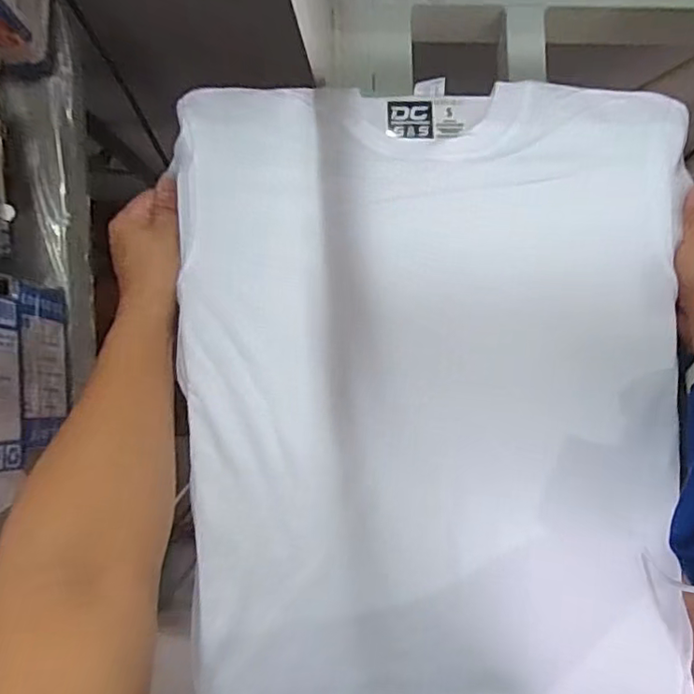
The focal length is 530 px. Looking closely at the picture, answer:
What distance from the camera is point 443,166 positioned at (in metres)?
0.456

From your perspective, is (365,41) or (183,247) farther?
(365,41)

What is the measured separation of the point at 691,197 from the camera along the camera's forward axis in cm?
45.0

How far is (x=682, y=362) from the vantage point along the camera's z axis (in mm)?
424

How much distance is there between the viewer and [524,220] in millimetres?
436

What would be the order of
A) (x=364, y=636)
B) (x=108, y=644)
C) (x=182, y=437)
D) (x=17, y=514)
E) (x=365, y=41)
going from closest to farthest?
(x=108, y=644)
(x=17, y=514)
(x=364, y=636)
(x=182, y=437)
(x=365, y=41)

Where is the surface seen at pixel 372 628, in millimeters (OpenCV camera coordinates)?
(22, 232, 409)

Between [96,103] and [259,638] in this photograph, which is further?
[96,103]

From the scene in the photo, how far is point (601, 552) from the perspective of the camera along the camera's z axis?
395 millimetres

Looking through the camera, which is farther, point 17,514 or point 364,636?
point 364,636

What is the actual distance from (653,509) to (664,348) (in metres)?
0.134

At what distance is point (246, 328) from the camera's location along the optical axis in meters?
0.459

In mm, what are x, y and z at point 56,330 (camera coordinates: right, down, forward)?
(-281, -8, 598)

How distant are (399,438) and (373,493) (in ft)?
0.164

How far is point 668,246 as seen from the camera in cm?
42.3

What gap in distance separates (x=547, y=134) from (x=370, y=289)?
197 millimetres

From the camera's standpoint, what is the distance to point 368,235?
1.468ft

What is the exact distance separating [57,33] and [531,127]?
49.8cm

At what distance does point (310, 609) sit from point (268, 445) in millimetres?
138

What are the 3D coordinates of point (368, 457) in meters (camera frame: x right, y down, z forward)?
(0.021, 0.093, 0.430)

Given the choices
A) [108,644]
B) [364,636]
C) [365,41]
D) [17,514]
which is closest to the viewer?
[108,644]

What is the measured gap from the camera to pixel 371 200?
454 mm

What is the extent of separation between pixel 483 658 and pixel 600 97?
47.9cm
